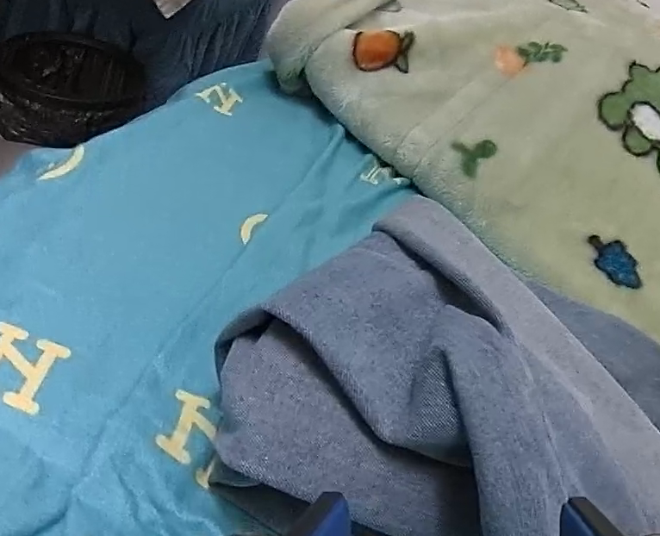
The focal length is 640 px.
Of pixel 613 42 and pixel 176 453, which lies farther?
pixel 613 42

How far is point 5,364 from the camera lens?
0.260 m

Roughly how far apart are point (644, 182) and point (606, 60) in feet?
0.484

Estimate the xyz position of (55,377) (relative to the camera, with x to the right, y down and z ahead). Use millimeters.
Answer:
(-125, 44, 267)

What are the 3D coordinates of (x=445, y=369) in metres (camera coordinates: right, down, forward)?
(0.041, 0.036, 0.226)

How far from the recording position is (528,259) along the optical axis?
51.9 centimetres

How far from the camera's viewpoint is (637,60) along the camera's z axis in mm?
625

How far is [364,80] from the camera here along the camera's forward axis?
1.870 feet

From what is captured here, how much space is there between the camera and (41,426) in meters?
0.246

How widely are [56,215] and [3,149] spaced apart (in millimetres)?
454

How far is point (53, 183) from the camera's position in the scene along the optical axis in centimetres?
37.5

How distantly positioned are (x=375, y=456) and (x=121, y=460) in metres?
0.106

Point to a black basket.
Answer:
(63, 89)

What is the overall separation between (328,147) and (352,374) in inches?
13.80

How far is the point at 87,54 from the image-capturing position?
0.827 m

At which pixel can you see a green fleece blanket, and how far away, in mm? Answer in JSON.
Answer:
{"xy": [597, 132], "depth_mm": 567}

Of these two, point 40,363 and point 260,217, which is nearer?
point 40,363

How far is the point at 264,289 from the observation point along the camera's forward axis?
37.5cm

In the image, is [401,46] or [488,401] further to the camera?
[401,46]

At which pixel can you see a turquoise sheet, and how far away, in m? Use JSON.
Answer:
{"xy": [11, 304], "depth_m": 0.287}
